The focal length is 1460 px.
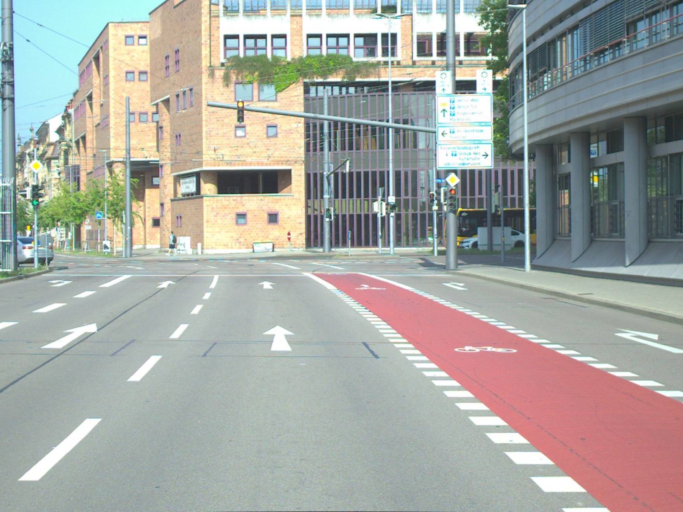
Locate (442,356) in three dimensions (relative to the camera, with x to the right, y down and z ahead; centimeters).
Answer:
(125, 124, 1814)

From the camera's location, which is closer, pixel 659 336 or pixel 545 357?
pixel 545 357

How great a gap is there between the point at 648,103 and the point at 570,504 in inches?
1174

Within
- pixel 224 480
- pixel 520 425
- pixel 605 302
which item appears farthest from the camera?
pixel 605 302

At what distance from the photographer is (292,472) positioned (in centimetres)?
918

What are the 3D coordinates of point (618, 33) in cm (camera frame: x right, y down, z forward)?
(740, -592, 3920)

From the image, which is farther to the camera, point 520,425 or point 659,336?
point 659,336

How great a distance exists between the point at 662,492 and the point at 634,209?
34427 millimetres

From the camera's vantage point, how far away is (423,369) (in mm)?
16427

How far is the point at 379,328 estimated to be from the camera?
23.2 metres

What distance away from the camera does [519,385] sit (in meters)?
14.6

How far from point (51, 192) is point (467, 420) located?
44.6 m

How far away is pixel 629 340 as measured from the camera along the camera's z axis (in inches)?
841

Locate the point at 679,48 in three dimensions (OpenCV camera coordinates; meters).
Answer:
(7.90, -4.81, 34.31)

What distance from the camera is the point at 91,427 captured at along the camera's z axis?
11.0 m

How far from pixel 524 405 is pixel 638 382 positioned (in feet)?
8.53

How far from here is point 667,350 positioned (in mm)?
19654

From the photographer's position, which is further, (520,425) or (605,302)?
(605,302)

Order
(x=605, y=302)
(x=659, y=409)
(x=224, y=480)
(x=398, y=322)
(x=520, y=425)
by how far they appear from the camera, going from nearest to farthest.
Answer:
(x=224, y=480), (x=520, y=425), (x=659, y=409), (x=398, y=322), (x=605, y=302)

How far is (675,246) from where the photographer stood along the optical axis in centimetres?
3762

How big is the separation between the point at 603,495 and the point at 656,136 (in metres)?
31.3

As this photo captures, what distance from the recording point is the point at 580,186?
49.5 metres

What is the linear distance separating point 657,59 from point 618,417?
82.2 ft
